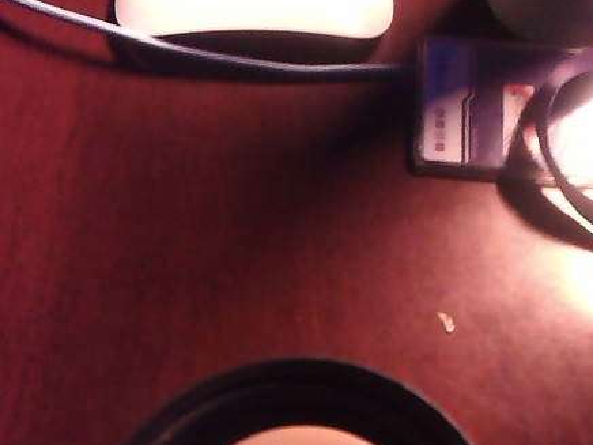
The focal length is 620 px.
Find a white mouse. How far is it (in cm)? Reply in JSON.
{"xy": [174, 7], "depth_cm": 24.8}
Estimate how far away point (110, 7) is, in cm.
26.1
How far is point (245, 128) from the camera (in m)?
0.24
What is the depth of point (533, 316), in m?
0.22
